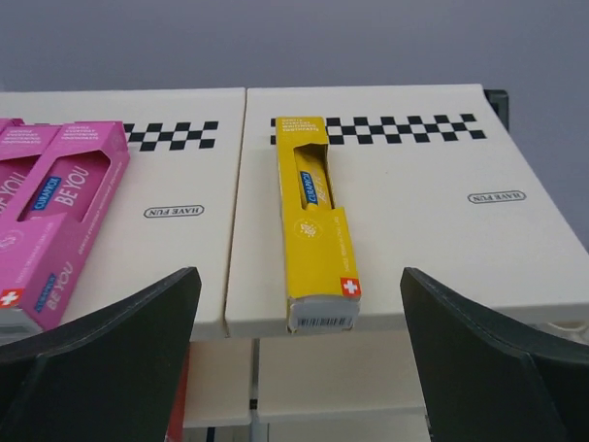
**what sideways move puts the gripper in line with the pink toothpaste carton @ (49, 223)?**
139mm to the left

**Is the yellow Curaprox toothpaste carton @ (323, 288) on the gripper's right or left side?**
Right

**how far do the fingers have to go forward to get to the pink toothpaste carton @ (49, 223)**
55mm

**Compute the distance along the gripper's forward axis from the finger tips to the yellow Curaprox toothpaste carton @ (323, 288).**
10mm

